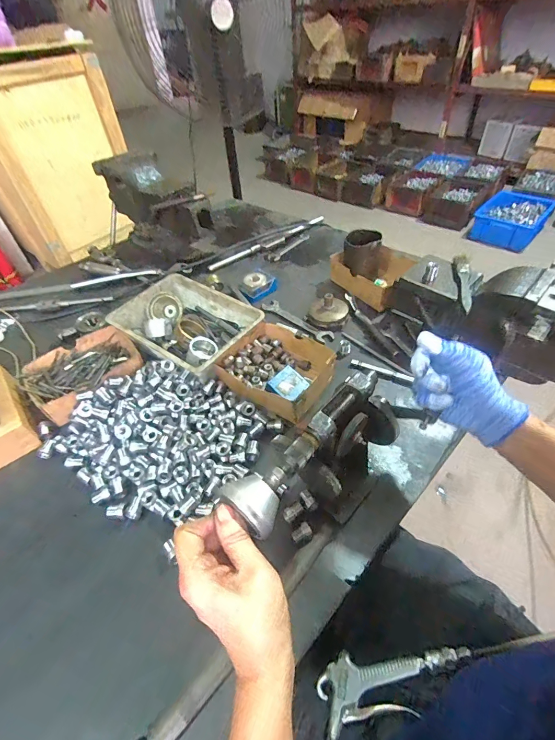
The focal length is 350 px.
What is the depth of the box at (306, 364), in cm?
58.9
